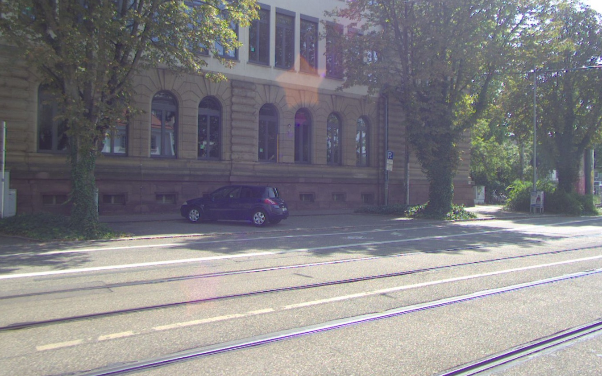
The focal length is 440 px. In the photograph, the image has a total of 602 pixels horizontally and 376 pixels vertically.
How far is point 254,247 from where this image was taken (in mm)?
9845

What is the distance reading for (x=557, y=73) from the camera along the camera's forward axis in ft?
85.1

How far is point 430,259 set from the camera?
8743mm

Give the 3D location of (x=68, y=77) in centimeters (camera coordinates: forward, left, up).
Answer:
(1160, 641, 293)

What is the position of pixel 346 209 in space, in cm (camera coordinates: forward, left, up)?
(2257, -227, -105)

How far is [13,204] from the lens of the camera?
15589 mm

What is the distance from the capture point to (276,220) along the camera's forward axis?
1662cm

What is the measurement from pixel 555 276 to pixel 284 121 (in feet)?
56.2

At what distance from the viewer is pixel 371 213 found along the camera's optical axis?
2100cm

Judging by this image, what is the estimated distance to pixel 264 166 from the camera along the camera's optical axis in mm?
22437

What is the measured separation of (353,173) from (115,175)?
1349 cm

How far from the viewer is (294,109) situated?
26796 mm

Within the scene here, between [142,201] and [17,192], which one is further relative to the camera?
[142,201]

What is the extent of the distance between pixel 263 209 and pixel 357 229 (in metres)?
3.43

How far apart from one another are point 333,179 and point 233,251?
16.4 m

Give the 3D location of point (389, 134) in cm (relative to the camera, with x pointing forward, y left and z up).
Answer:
(2730, -538, 320)

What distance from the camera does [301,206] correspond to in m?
23.6

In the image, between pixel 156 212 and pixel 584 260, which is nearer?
pixel 584 260

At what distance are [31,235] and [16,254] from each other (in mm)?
2847

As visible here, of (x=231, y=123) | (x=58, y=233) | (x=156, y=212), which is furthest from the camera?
(x=231, y=123)

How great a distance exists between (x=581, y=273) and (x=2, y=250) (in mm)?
10819

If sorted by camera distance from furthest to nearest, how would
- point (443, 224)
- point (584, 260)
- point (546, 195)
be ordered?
point (546, 195) → point (443, 224) → point (584, 260)

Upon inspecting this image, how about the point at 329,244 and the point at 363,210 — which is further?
the point at 363,210
